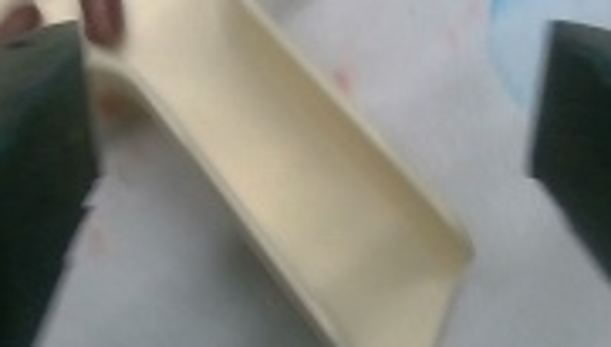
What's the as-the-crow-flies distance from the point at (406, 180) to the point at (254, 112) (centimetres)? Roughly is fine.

3 cm

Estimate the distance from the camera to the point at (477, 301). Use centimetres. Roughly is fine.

13 cm

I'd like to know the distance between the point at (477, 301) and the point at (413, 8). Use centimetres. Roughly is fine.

6 cm

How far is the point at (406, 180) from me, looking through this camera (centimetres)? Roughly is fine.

13 cm

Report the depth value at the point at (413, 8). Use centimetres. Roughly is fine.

14 cm

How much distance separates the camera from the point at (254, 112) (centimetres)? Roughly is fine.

14 cm

